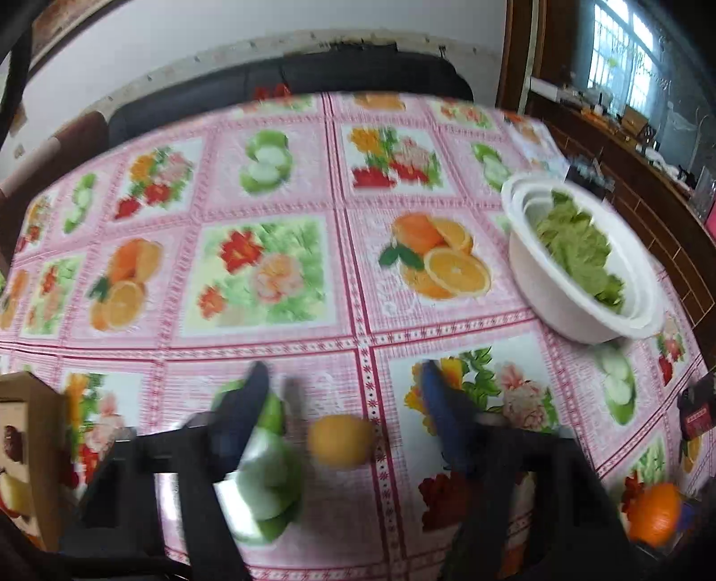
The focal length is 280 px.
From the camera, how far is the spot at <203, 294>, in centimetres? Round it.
17cm.
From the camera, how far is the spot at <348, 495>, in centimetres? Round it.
10cm.
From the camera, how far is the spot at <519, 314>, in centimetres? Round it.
15cm.
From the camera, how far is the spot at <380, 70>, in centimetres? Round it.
92cm.
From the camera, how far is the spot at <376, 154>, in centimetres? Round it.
24cm.
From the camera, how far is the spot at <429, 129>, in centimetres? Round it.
26cm.
